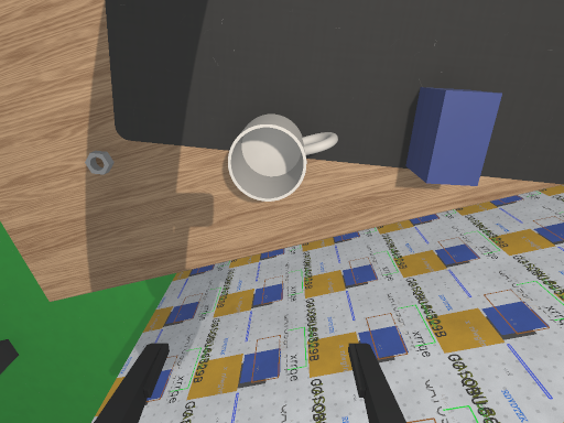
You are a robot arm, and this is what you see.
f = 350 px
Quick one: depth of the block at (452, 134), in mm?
346 mm.

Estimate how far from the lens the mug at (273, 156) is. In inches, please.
16.8 in.

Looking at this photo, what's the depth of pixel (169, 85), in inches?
15.9 in.

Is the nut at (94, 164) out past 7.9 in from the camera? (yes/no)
Yes.

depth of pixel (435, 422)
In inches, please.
16.4 in.

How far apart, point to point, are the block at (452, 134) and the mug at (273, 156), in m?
0.195 m.

